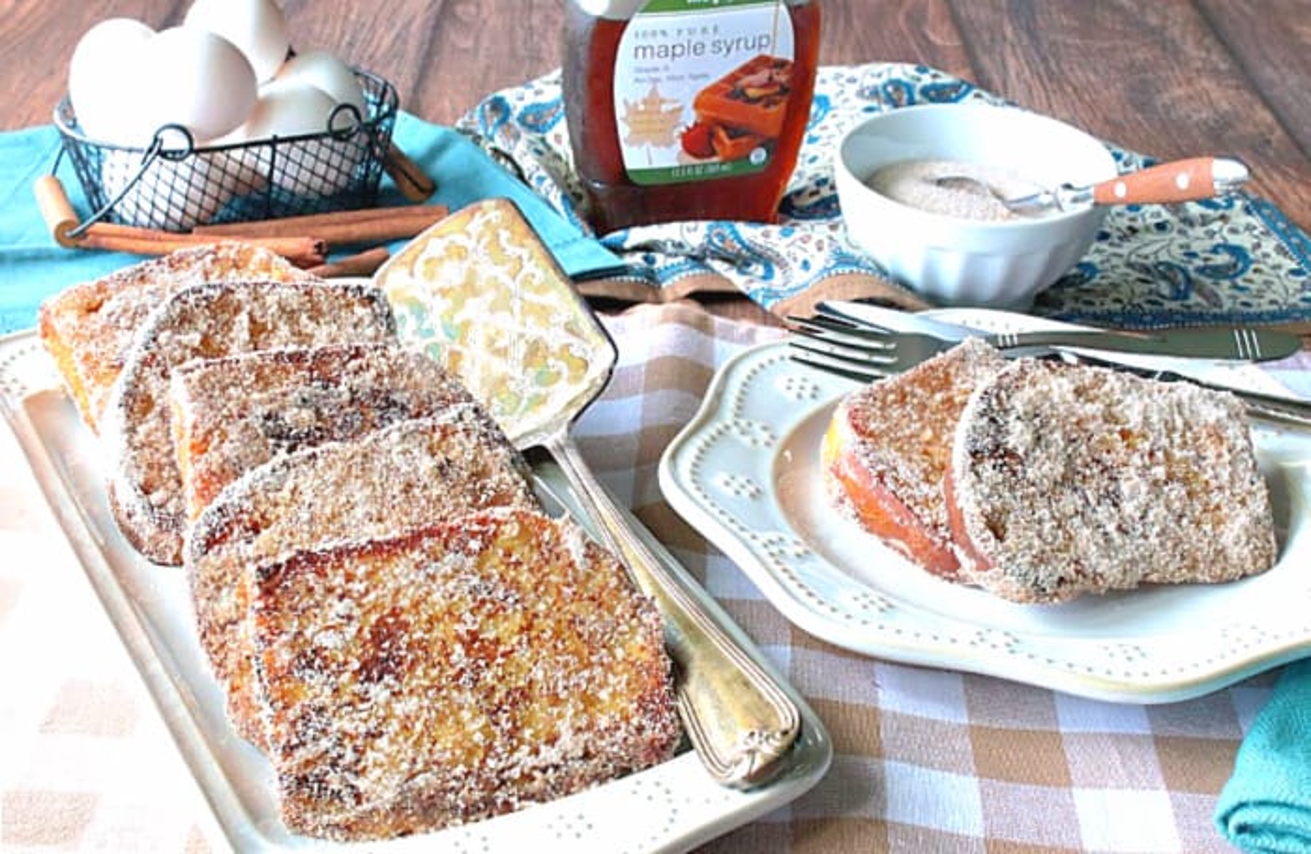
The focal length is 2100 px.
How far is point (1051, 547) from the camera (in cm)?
62.7
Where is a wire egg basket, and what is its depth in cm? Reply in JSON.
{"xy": [235, 171], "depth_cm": 84.6}
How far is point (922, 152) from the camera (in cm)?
85.7
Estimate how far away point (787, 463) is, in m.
0.693
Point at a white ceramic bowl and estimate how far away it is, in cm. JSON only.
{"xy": [961, 238], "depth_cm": 78.2}
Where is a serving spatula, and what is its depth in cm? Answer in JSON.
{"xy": [538, 409], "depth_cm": 70.6}
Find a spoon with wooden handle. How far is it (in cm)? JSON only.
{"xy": [1122, 188], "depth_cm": 78.1}
